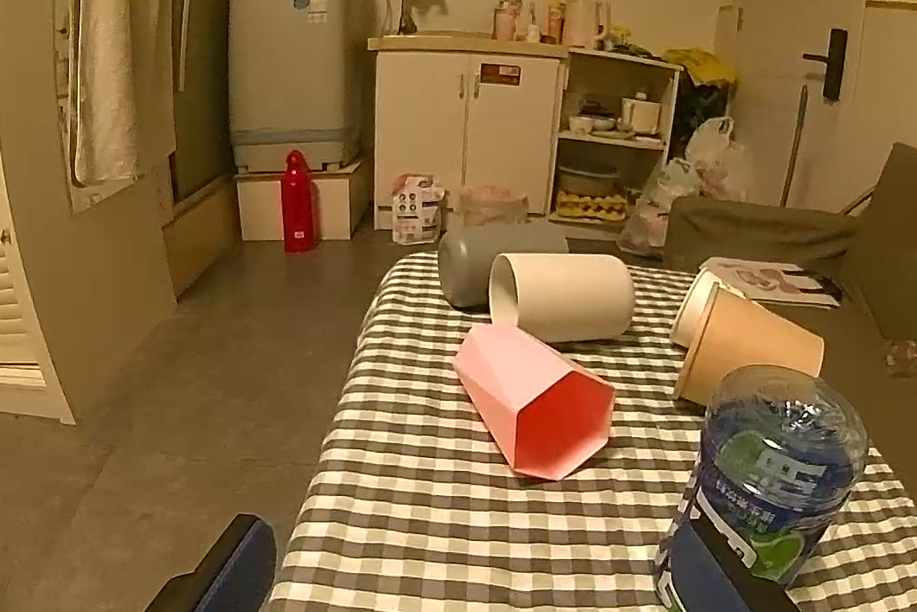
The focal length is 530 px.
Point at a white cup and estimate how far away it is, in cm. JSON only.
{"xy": [566, 297], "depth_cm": 37.3}
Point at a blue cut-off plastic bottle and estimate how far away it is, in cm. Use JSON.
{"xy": [765, 490], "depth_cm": 16.3}
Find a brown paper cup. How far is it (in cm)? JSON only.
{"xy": [747, 347], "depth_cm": 29.7}
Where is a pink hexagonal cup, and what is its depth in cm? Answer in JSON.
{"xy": [535, 403], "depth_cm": 25.6}
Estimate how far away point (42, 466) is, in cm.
86.8
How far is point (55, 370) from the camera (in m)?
0.912
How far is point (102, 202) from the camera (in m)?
1.026
